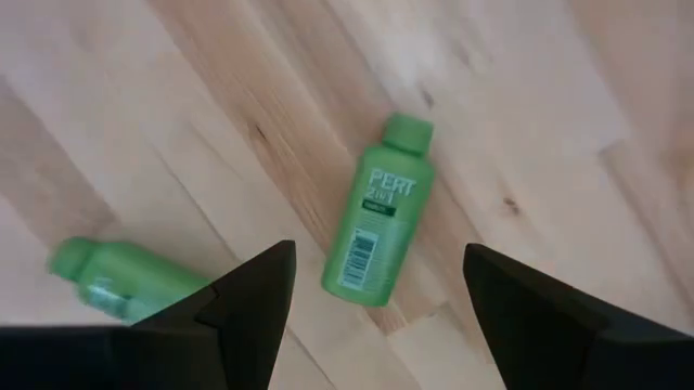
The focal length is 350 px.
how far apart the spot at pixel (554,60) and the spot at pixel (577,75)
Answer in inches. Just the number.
0.6

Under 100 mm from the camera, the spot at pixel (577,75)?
No

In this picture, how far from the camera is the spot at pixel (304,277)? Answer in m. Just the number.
0.203

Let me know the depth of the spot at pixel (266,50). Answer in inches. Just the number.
7.3

